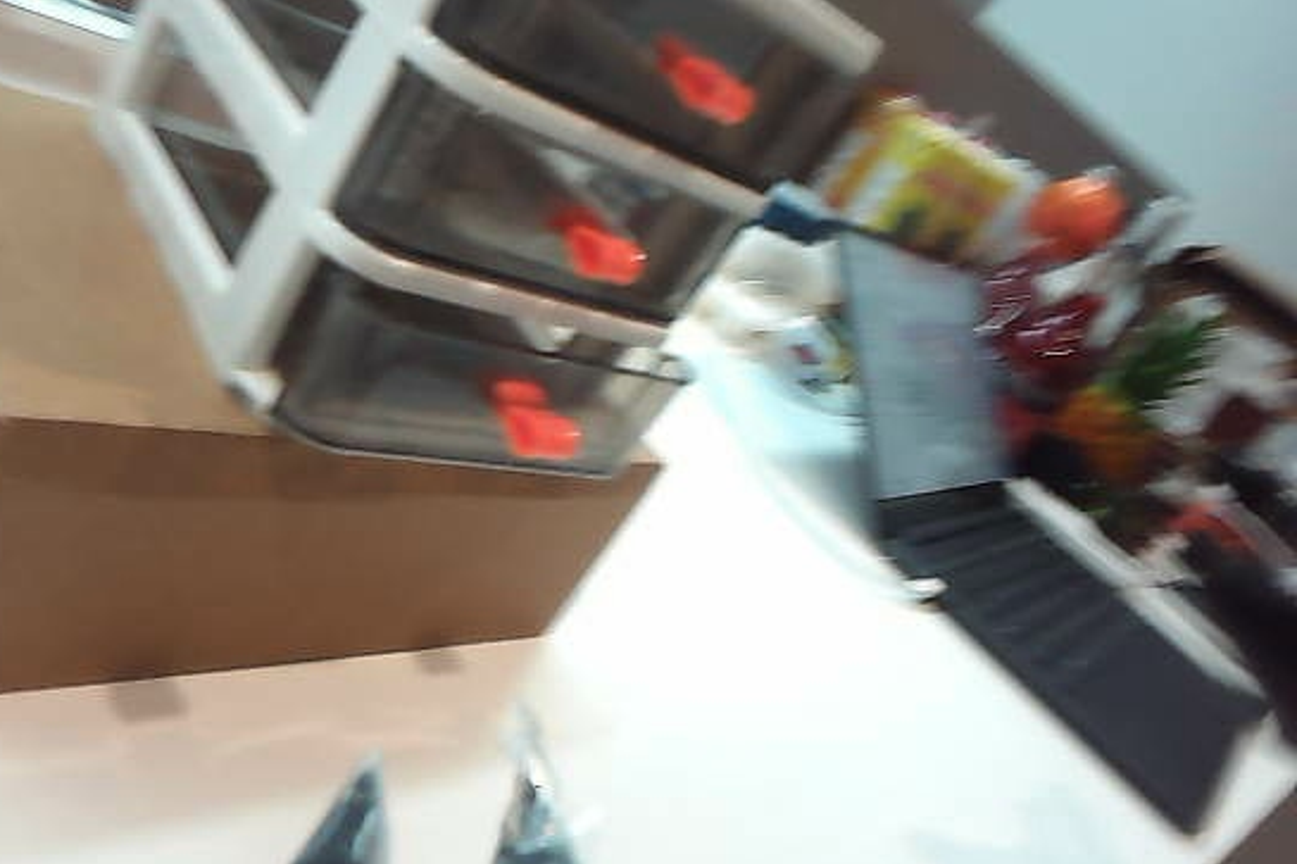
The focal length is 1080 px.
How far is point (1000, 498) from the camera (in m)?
0.905
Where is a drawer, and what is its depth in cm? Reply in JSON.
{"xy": [389, 372], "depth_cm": 28.4}
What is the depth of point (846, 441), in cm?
86.0
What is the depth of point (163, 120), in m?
0.341
